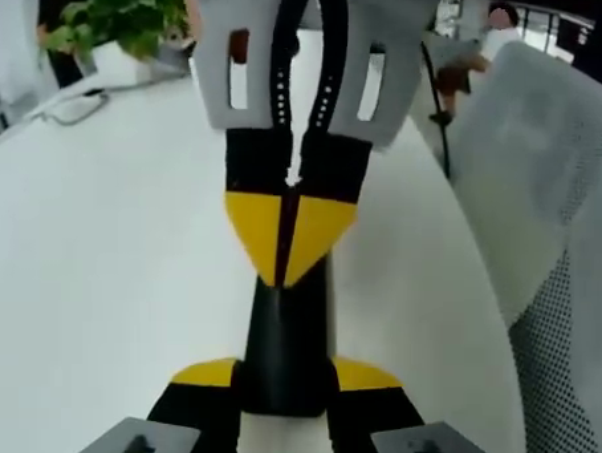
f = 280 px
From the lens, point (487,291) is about 15.1 centimetres away.
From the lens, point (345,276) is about 16.3 centimetres away.
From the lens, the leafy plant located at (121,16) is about 35.2 centimetres away.
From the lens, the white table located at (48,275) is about 14.9 centimetres away.
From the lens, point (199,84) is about 7.8 centimetres away.
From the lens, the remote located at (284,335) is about 11.4 centimetres away.
